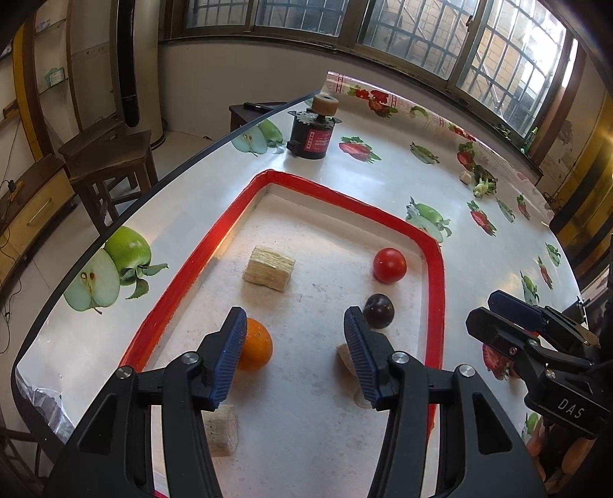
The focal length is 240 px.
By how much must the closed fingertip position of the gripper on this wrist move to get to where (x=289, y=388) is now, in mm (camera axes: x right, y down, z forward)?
(-3, 60, 13)

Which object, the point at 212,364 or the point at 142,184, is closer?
the point at 212,364

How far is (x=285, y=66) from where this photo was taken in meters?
1.061

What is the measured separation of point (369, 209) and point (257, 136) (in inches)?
7.37

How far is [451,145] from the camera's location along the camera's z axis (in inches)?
18.39

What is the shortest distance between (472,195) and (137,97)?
1.881 meters

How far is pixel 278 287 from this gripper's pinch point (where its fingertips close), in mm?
51

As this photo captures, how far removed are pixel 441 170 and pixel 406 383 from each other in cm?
49.2

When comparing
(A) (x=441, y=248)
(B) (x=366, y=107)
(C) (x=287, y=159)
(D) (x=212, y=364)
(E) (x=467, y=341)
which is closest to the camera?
(D) (x=212, y=364)

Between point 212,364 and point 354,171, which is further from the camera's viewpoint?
point 354,171

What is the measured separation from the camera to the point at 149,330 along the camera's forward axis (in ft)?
0.412

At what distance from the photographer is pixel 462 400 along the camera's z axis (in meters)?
0.049

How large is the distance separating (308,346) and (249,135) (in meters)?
0.273

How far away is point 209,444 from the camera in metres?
0.088

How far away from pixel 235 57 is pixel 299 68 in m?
0.443

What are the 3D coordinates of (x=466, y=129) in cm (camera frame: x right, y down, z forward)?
(93.8, -66.3, 90.2)

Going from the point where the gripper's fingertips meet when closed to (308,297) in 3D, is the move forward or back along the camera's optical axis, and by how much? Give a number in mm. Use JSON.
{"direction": "forward", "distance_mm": 58}

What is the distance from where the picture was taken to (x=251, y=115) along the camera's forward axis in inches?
39.17

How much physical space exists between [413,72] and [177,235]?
1431 millimetres

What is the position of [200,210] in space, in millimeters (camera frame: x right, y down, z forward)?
(-92, -40, 219)

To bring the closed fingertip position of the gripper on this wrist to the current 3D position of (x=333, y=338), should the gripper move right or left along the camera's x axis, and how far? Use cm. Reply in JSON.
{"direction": "right", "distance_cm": 3.0}

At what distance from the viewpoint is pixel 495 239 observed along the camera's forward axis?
310mm

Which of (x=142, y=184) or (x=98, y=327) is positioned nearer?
(x=98, y=327)

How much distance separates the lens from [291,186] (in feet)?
0.789

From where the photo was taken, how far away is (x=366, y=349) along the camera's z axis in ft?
0.274

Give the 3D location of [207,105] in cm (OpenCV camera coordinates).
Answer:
(-63.7, -107.0, 140.9)

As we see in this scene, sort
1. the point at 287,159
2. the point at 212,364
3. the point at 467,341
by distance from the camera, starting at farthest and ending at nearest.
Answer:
the point at 287,159, the point at 467,341, the point at 212,364
